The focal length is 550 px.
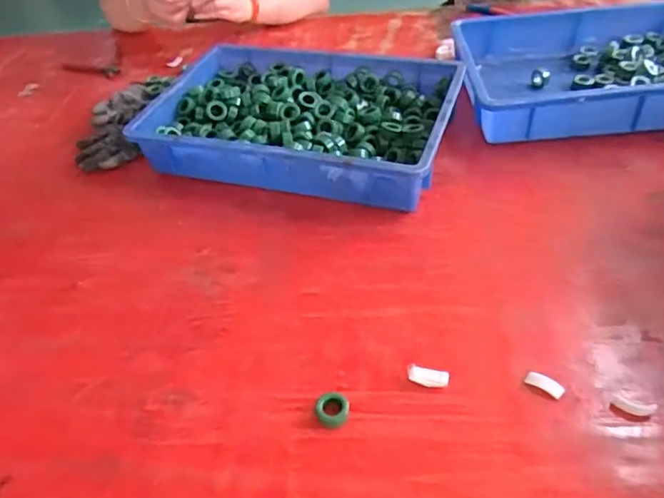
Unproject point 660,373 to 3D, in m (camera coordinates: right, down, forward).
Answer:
(0.306, 0.116, 0.516)

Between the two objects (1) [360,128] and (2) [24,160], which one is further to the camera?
(2) [24,160]

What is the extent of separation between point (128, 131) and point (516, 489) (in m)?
0.647

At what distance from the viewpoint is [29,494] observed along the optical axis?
49.1cm

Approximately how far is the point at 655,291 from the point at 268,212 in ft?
1.564

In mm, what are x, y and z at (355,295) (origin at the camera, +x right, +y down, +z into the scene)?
(28, 54, 639)

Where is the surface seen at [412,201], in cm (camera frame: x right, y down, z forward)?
(10.2, -6.0, 70.3)

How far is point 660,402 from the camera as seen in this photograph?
19.41 inches

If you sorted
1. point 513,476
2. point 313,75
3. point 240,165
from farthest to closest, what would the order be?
point 313,75 → point 240,165 → point 513,476

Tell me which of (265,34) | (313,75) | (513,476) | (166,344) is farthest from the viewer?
(265,34)

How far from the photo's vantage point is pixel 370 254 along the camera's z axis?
0.692m

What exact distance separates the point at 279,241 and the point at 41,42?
2.984ft

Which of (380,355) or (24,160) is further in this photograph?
(24,160)

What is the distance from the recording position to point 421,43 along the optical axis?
1071 mm

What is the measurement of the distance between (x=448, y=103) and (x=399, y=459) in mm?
475

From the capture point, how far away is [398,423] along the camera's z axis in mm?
505

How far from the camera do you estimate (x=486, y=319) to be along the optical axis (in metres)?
0.584

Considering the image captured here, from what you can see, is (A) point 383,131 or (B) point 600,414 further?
(A) point 383,131

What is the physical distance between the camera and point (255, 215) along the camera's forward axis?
764 millimetres

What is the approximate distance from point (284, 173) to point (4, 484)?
17.98 inches

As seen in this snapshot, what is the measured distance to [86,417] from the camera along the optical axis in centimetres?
53.7

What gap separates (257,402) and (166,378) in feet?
0.336

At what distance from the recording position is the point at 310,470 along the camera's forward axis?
0.481m
